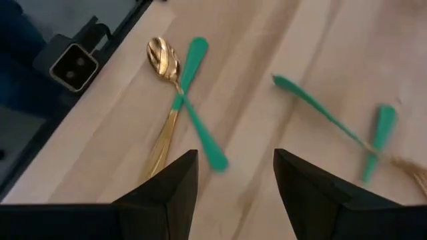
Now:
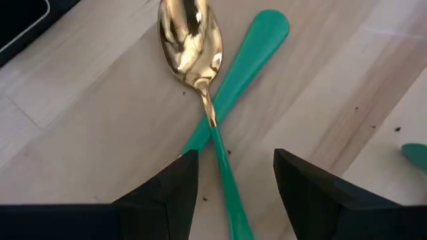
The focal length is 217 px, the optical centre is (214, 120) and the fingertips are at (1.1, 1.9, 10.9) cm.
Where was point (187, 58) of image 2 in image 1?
[163, 66]
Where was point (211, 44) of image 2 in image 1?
[172, 57]
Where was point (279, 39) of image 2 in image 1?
[205, 51]
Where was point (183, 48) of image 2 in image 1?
[160, 61]
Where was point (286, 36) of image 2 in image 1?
[207, 48]
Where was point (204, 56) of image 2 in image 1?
[170, 64]
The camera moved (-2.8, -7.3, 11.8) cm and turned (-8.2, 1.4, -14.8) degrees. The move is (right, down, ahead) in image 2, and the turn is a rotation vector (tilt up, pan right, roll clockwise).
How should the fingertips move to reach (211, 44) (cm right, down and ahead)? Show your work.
Same point in image 1: (172, 57)
Lens distortion: small, but the parallax is too slight for a reliable depth
Estimated depth ≈ 11.5 cm
Right of the camera = (x − centre x) × depth / focal length = (211 − 214) × 11.5 / 217 = -0.2 cm
Down from the camera = (y − centre y) × depth / focal length = (44 − 120) × 11.5 / 217 = -4.0 cm
From the fingertips = (right, down, depth) − fingertips = (-0.2, -4.0, 11.5) − (1.1, 1.9, 10.9) = (-1.3, -5.9, 0.6) cm
Between the fingers? no
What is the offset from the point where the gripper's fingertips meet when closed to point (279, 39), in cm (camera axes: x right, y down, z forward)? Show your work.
Same point in image 1: (205, 51)
Lens distortion: small
Without the rotation = (205, 51) rotated by (8.2, -1.4, 14.8) degrees = (222, 15)
Disparity in x = 222 − 279 = -57 px
Pixels from centre = 222 − 214 = 8 px
Depth = (focal length × move right − pixels from centre × move ahead) / disparity = (217 × (-2.8) − 8 × 11.8) / (-57) = (-607.6 − 94.4) / (-57) = -702 / (-57) = 12.3 cm
Right of the camera = (x − centre x) × depth / focal length = (279 − 214) × 12.3 / 217 = 3.7 cm
Down from the camera = (y − centre y) × depth / focal length = (39 − 120) × 12.3 / 217 = -4.6 cm
From the fingertips = (right, down, depth) − fingertips = (3.7, -4.6, 12.3) − (1.1, 1.9, 10.9) = (2.6, -6.5, 1.4) cm
Between the fingers? no
